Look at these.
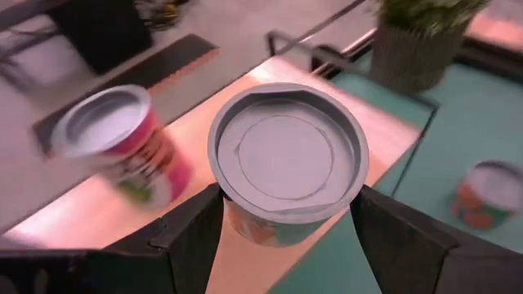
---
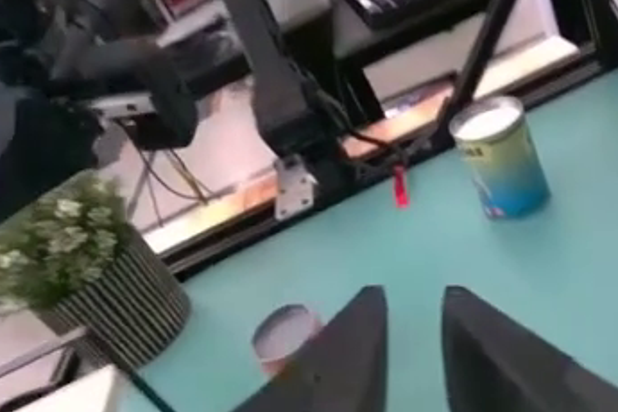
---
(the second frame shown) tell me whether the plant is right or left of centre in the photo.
Left
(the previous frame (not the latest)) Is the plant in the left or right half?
Right
